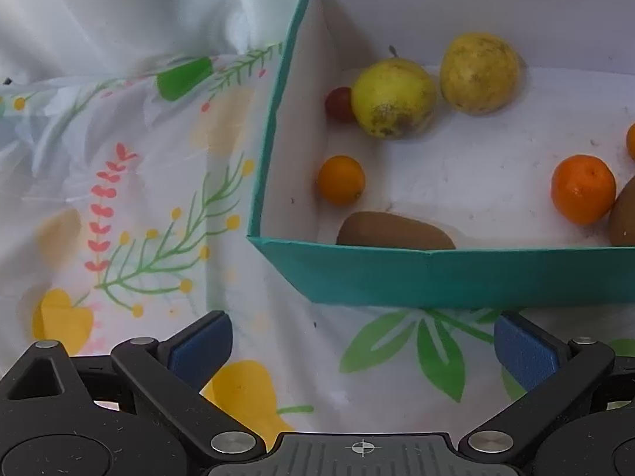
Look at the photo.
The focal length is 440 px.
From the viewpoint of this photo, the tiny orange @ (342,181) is 28.3 centimeters away.
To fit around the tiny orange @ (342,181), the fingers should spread 3.2 centimeters.
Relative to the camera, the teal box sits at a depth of 30.3 centimeters.
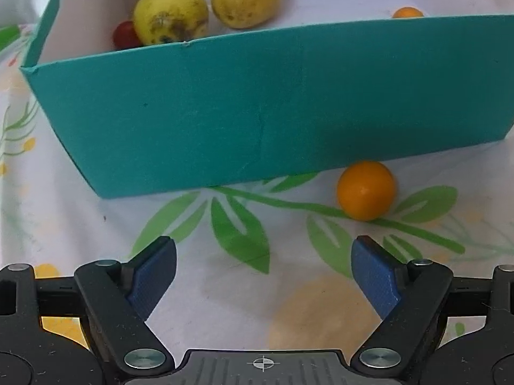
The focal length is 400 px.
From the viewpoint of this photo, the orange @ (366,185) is 20.3 centimeters away.
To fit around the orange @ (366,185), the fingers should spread 3.3 centimeters.
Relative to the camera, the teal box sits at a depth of 18.0 centimeters.
